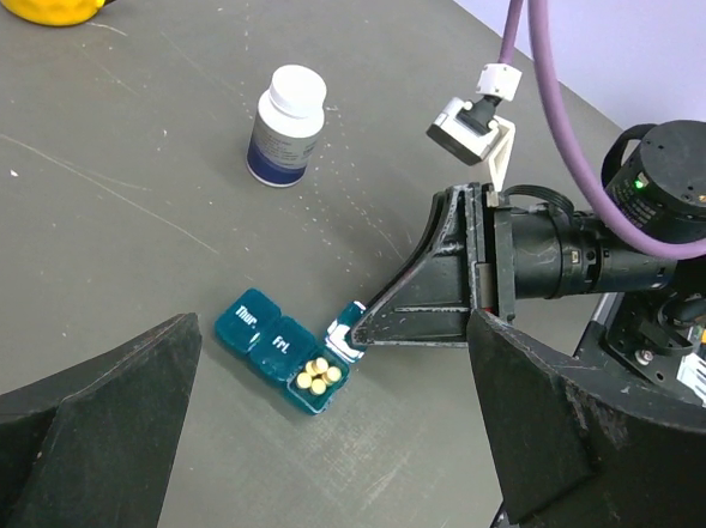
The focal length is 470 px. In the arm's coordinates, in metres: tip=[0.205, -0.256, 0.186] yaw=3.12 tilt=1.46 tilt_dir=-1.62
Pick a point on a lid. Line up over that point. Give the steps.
Lid: pixel (296, 90)
Spot straight below the gripper: (255, 443)
Offset right in the image ≈ -0.007 m, after correcting for the viewing angle (in raw pixels, the point is right of the landing spot)
Offset up in the image ≈ 0.214 m
Image right, in the arm's axes = (cos(yaw), sin(yaw)) = (cos(3.12), sin(3.12)) = (-1.000, 0.022)
Image up, in the arm's axes = (-sin(yaw), cos(yaw)) = (-0.022, -1.000)
Move = offset right · image right + offset up · image up = -0.007 · (-1.000, 0.022) + 0.214 · (-0.022, -1.000) = (0.002, -0.214) m
New position = tip + move = (0.205, -0.256) + (0.002, -0.214) = (0.207, -0.470) m
Distance to move = √(0.002² + (-0.214)²) = 0.214 m
Lined up before the move (within 0.02 m)? 0.214 ≥ 0.02, so no
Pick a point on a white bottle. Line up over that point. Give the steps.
White bottle: pixel (289, 125)
Spot straight below the gripper: (255, 443)
Offset right in the image ≈ -0.006 m, after correcting for the viewing angle (in raw pixels, the point is right of the landing spot)
Offset up in the image ≈ 0.201 m
Image right, in the arm's axes = (cos(yaw), sin(yaw)) = (cos(3.12), sin(3.12)) = (-1.000, 0.022)
Image up, in the arm's axes = (-sin(yaw), cos(yaw)) = (-0.022, -1.000)
Move = offset right · image right + offset up · image up = -0.006 · (-1.000, 0.022) + 0.201 · (-0.022, -1.000) = (0.002, -0.201) m
New position = tip + move = (0.205, -0.256) + (0.002, -0.201) = (0.207, -0.457) m
Distance to move = √(0.002² + (-0.201)²) = 0.201 m
Lined up before the move (within 0.02 m)? 0.201 ≥ 0.02, so no
